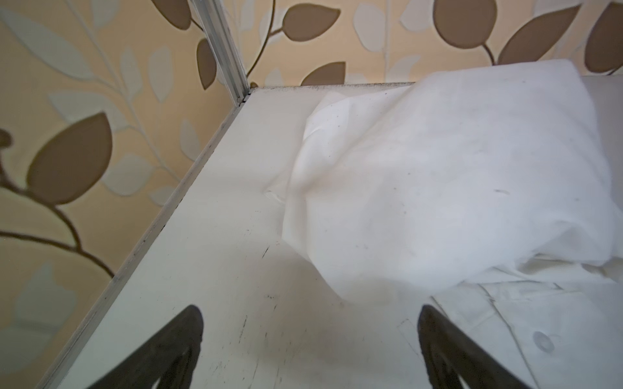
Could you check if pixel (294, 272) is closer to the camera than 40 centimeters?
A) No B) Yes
B

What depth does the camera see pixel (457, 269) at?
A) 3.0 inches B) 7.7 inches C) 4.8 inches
C

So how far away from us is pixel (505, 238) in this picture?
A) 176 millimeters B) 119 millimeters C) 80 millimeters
B

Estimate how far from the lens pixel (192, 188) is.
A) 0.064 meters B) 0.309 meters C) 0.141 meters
B

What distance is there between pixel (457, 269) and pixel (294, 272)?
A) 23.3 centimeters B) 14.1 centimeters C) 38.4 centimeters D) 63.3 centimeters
B

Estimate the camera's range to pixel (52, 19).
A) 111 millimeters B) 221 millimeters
B

